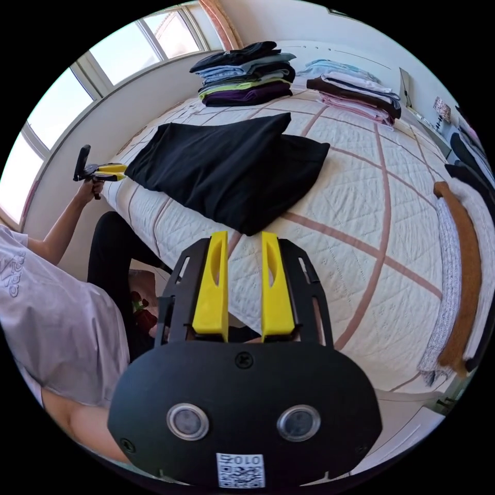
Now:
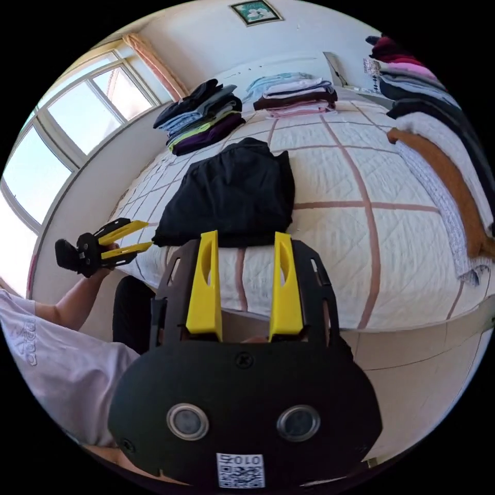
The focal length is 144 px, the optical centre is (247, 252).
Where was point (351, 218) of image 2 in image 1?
[356, 265]
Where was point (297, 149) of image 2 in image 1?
[336, 150]
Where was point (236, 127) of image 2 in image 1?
[279, 97]
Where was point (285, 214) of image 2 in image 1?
moved
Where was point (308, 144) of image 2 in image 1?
[350, 150]
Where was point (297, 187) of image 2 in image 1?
[316, 197]
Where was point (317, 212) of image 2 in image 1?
[326, 240]
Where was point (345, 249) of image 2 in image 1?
[333, 295]
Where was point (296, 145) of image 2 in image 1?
[337, 144]
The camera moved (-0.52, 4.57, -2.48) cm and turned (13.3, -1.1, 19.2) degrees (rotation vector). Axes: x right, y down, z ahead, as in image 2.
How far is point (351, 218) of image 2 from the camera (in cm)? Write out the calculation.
Same point in image 1: (356, 265)
Lens distortion: too large to triangulate
Depth ~ 15.5 cm
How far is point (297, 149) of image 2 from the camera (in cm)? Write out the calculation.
Same point in image 1: (336, 150)
Lens distortion: too large to triangulate
Depth ~ 26.1 cm
